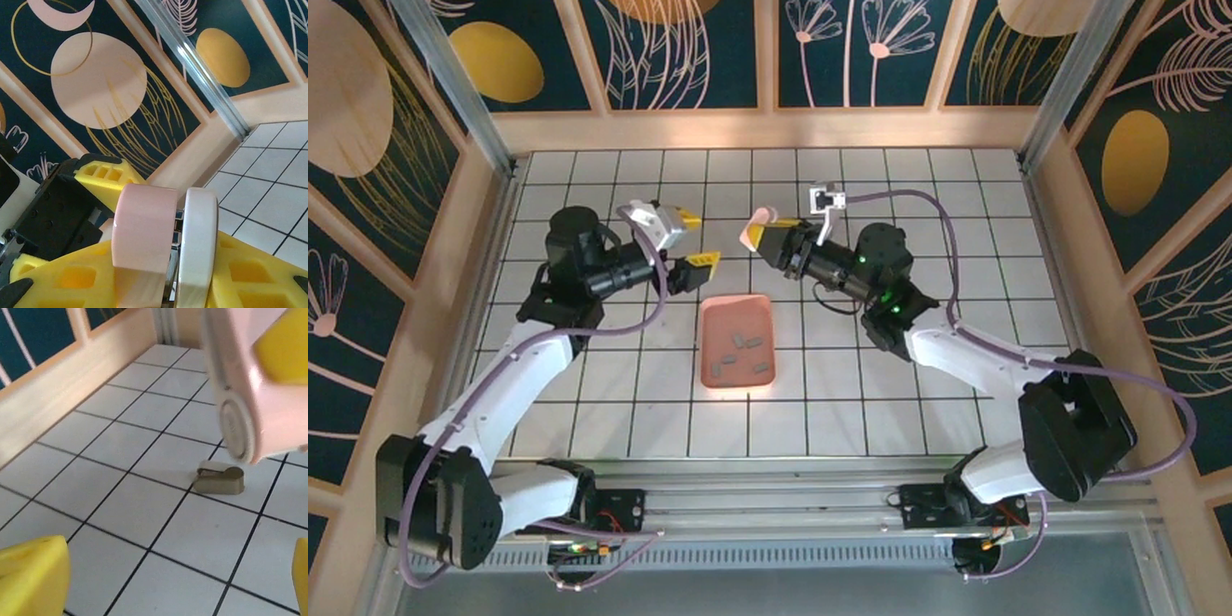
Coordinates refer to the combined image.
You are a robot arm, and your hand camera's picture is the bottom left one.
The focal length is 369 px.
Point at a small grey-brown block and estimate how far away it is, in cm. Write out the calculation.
Position in the image: (219, 477)
Endpoints: (195, 476), (243, 480)
Size in the image = √((243 − 195)² + (480 − 476)²) = 48 px
Real size ≈ 6.3 cm
Distance = focal length × real size ÷ size in the image = 369 × 6.3 ÷ 48 = 48.4 cm
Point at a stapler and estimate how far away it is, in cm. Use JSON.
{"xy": [261, 381], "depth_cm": 11.4}
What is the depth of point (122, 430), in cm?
63.0
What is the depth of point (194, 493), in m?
0.492
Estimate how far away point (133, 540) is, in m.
0.443
